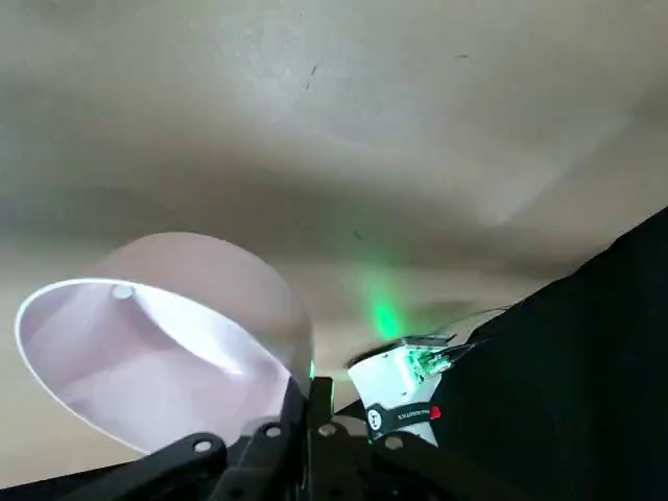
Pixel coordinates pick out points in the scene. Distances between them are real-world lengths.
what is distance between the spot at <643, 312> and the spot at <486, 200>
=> 358mm
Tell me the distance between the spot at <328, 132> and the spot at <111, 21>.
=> 146mm
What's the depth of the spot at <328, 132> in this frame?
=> 296mm
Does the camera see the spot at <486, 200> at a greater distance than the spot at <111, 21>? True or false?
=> true
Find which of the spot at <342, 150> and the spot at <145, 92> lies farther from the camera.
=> the spot at <342, 150>
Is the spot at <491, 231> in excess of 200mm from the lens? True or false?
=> true
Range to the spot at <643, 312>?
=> 586mm
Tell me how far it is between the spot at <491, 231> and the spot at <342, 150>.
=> 260mm
